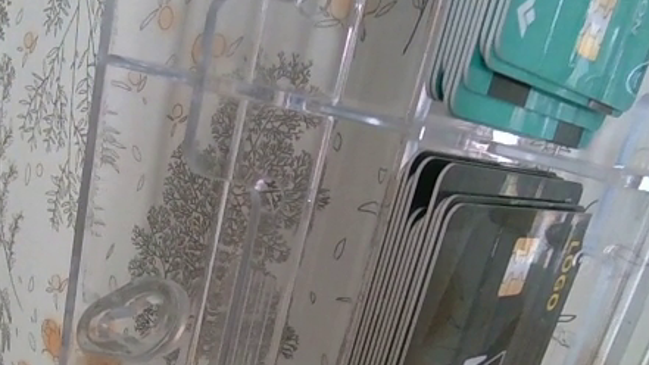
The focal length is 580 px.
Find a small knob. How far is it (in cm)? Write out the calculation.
Location: (131, 320)
Opposite edges: (132, 280), (132, 361)
Size in pixels = 361 - 280 = 81 px
Actual size ≈ 3.6 cm
Distance = focal length · actual size / size in pixels = 580 · 3.6 / 81 = 25.8 cm
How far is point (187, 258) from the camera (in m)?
0.224
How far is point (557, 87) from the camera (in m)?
0.090
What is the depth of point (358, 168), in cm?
17.5
